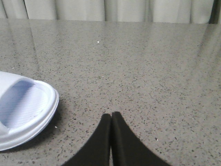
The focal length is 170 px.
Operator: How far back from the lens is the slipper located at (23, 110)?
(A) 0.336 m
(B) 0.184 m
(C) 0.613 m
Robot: B
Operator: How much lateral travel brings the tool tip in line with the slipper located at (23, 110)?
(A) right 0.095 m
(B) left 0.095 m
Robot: B
